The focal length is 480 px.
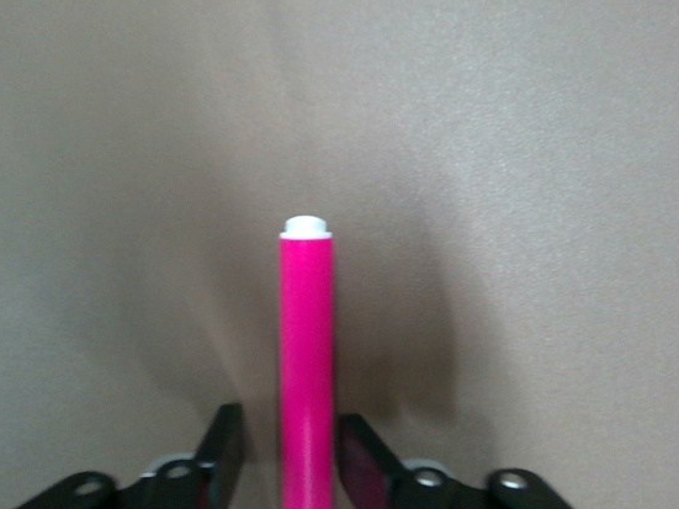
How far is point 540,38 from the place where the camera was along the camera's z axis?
5.06 inches

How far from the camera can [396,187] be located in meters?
0.14

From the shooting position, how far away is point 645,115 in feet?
0.42

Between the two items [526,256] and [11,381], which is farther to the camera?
[11,381]

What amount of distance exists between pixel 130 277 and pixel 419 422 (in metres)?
0.10

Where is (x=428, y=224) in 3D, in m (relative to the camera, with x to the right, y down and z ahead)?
(0.025, -0.008, 0.136)

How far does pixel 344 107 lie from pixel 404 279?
52 mm

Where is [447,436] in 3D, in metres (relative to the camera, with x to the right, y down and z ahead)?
(0.031, 0.053, 0.139)

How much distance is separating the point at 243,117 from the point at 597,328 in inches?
4.58

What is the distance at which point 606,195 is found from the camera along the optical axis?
12.9cm

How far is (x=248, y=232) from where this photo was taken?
142mm

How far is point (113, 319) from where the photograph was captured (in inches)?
5.91

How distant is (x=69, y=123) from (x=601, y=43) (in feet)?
0.51

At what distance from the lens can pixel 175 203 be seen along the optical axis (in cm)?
14.5

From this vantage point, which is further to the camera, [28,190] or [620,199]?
[28,190]

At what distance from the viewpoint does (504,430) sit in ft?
0.45

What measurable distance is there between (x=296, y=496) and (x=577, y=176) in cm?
11.7

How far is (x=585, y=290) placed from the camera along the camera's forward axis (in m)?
0.13

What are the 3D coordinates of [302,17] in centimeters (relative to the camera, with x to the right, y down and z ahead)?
(-1.1, -6.8, 13.6)
